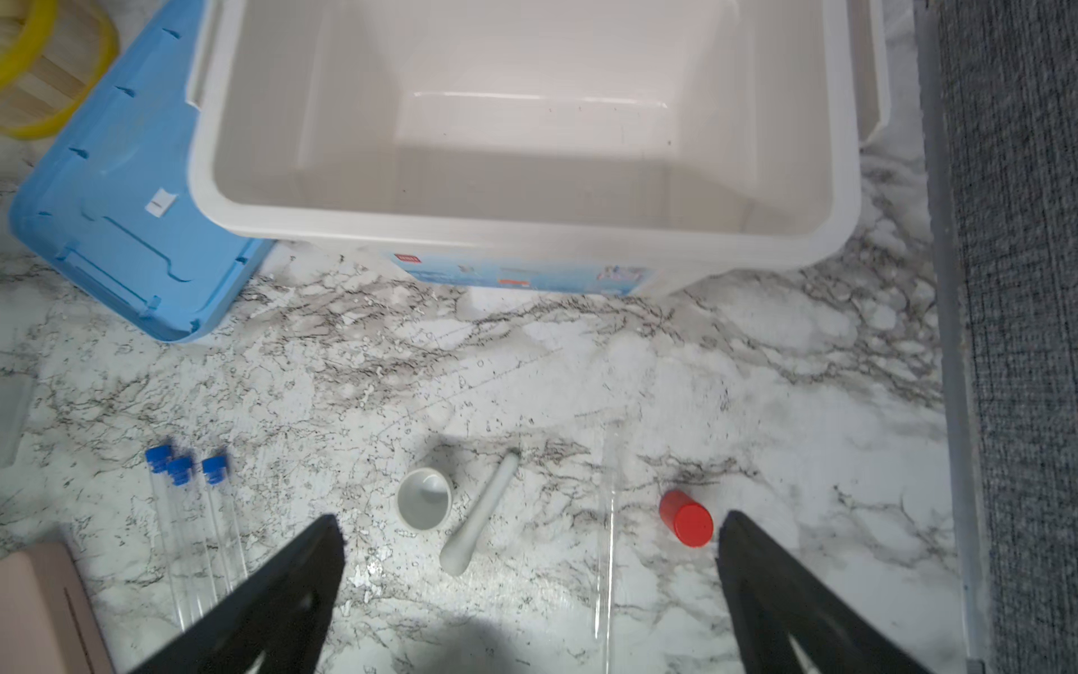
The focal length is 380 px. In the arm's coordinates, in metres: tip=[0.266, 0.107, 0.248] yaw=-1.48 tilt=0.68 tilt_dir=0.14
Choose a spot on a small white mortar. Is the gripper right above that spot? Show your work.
Small white mortar: at (424, 499)
Going straight down, the gripper lands at: (530, 446)
Gap right in the image ≈ -0.090 m
Gap up in the image ≈ -0.040 m
Image right, in the arm's axes = (cos(yaw), sin(yaw)) = (cos(-1.48), sin(-1.48)) = (0.091, -0.996)
Image up, in the arm's axes = (-sin(yaw), cos(yaw)) = (0.996, 0.091)
Move = gap right × image right + gap up × image up = -0.090 × (0.091, -0.996) + (-0.040) × (0.996, 0.091) = (-0.048, 0.086) m
New position = tip + move = (0.266, 0.107) + (-0.048, 0.086) = (0.218, 0.193) m
Length of the move = √((-0.048)² + 0.086²) = 0.098 m
Lined up (within 0.02 m)? 0.098 ≥ 0.02, so no
